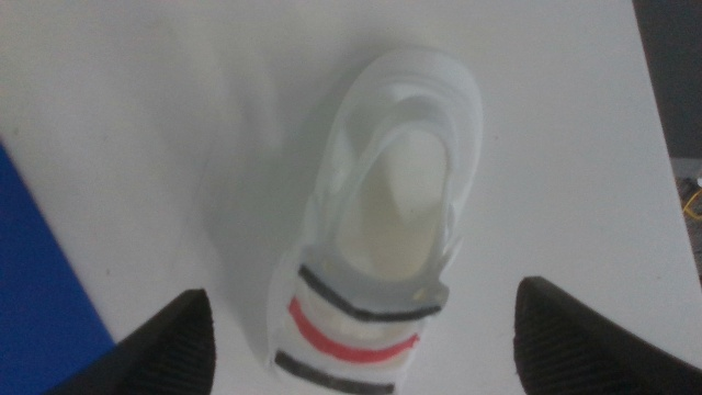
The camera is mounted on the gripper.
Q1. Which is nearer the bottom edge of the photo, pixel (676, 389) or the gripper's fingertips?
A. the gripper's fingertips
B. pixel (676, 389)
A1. B. pixel (676, 389)

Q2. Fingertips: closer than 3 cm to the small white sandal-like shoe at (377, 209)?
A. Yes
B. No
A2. B. No

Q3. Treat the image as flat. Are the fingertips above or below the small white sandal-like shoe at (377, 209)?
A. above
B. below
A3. B. below

